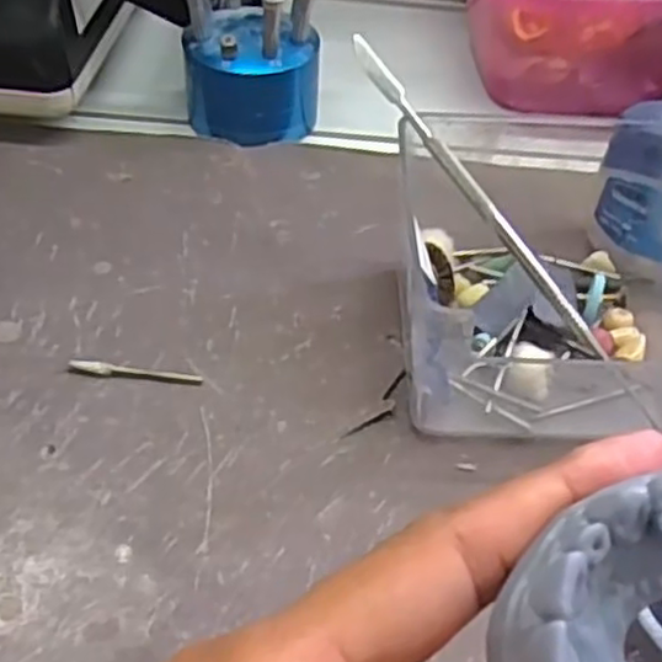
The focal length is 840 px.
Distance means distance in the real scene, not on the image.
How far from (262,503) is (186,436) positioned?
0.034 metres

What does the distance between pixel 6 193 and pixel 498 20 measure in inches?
8.92

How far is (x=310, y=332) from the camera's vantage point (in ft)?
0.966

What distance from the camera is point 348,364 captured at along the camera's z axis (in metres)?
0.284

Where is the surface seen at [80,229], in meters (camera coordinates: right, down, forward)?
(-0.097, -0.039, 0.329)

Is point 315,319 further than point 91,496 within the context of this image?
Yes

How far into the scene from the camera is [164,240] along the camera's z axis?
1.069 ft

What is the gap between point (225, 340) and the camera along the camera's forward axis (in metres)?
0.290

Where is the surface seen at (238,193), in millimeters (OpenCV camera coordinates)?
(-38, -56, 346)

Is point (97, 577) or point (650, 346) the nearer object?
point (97, 577)

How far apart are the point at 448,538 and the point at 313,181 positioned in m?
0.247

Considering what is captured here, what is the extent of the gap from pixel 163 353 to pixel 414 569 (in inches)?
6.87

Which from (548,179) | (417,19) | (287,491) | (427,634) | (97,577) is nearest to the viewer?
(427,634)

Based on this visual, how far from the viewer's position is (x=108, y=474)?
249 millimetres

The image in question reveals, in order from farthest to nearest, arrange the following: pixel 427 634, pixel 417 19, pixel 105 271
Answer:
pixel 417 19 > pixel 105 271 > pixel 427 634

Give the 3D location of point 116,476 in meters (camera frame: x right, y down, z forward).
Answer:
(-0.064, 0.043, 0.248)

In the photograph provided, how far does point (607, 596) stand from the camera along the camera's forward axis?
116mm

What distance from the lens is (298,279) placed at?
314 millimetres

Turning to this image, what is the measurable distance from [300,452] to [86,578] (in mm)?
73

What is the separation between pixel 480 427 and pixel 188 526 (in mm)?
94

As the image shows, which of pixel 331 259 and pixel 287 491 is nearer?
pixel 287 491

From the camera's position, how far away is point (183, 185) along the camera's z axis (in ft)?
1.141

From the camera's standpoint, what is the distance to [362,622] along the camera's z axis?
0.122 m
